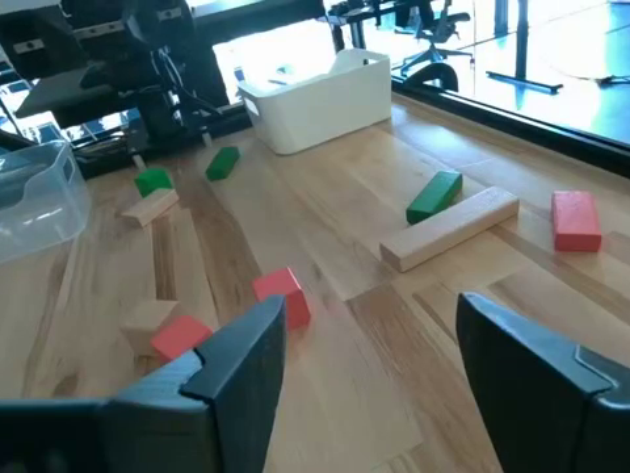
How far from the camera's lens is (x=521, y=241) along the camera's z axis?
0.321 metres

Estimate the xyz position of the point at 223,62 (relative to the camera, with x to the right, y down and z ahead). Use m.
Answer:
(-0.218, -0.419, 1.033)

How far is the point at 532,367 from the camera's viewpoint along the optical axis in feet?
0.231

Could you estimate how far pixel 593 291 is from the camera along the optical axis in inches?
10.42

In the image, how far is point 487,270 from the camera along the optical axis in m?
0.304

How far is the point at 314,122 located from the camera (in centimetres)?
55.6

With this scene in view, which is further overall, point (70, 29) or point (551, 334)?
point (70, 29)

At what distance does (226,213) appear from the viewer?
467 millimetres

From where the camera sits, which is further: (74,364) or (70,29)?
(70,29)

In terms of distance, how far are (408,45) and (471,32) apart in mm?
611

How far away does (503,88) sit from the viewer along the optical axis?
3.110m

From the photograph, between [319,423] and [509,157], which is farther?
[509,157]

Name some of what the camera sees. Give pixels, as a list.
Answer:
- red cube (282, 292)

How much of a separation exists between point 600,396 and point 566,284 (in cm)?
25.3

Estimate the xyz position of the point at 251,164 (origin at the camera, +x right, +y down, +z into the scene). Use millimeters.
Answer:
(-83, -95, 569)

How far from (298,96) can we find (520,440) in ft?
1.649

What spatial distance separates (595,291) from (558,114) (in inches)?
108.30

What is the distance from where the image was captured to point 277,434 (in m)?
0.235
